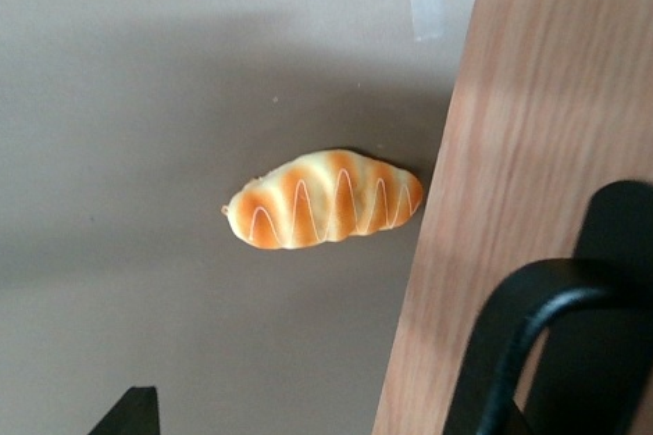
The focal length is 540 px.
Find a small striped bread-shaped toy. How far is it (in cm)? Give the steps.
Pixel: (323, 203)
Opposite edges: (225, 217), (418, 178)
Size in the image = sqrt((418 - 225)^2 + (217 - 178)^2) = 197 px
True size ≈ 13.6 cm
Distance = focal length * true size / size in the image = 540 * 13.6 / 197 = 37.3 cm
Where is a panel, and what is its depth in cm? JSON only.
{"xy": [599, 63], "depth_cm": 14.4}
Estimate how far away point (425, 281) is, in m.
0.21
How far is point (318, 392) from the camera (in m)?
0.43
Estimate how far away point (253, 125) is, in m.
0.35
